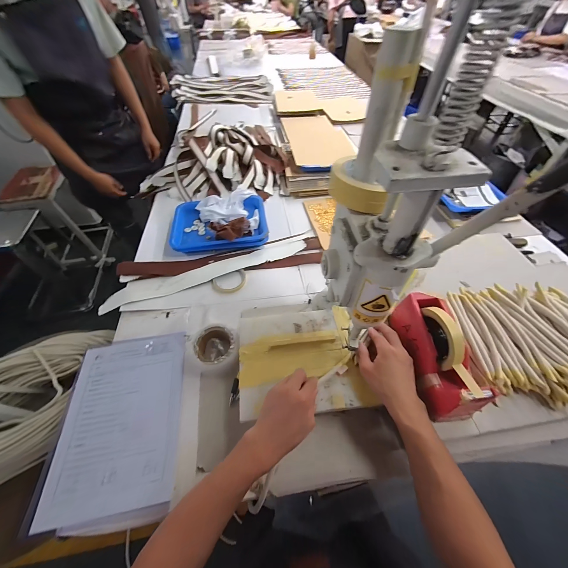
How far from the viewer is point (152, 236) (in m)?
0.736

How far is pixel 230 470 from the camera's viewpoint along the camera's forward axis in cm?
34.3

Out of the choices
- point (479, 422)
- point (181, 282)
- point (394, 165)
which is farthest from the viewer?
point (181, 282)

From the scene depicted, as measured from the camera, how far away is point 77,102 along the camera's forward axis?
0.860 metres

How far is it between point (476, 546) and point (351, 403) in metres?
0.209

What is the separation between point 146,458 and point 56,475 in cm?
13.7

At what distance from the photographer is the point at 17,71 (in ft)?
2.454

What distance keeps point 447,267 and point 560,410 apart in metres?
0.449

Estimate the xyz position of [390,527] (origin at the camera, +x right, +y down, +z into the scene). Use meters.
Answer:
(0.176, 0.404, 0.410)

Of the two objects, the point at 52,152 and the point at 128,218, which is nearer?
the point at 52,152

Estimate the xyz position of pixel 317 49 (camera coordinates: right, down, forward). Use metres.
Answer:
(0.276, -1.923, 2.025)

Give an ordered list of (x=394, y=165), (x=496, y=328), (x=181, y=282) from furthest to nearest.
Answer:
1. (x=181, y=282)
2. (x=496, y=328)
3. (x=394, y=165)

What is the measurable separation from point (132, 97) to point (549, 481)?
2.173m

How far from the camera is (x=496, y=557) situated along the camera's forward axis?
30.1 centimetres

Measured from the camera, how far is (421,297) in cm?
45.1

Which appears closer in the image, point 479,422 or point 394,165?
point 394,165

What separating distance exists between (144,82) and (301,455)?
244.3 centimetres

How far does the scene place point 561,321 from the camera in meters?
0.448

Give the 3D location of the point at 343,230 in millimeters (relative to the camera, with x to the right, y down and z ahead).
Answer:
(80, -71, 330)

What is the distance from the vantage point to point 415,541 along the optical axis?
15.26 inches

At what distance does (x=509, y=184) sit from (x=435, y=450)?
2361mm

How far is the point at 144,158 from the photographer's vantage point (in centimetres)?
112.7

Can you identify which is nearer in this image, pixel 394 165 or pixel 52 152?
pixel 394 165
